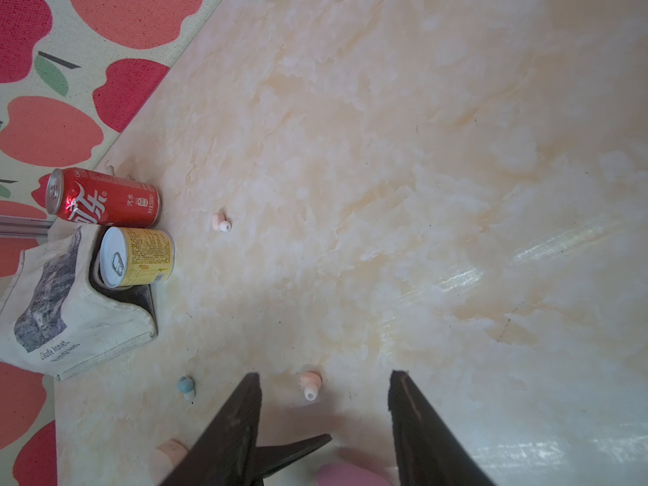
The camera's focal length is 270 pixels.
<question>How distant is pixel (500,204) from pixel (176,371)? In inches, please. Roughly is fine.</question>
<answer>Around 16 inches</answer>
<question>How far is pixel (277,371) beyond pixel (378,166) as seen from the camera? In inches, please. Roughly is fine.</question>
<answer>Around 2 inches</answer>
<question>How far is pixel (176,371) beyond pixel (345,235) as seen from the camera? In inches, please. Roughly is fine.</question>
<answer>Around 5 inches</answer>
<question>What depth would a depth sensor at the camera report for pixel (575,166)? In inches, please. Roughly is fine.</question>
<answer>Around 7 inches</answer>
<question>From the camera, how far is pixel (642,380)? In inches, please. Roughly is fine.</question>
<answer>Around 6 inches</answer>
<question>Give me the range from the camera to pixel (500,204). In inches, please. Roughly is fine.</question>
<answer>Around 8 inches</answer>
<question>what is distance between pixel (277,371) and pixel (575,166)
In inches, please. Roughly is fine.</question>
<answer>Around 11 inches</answer>
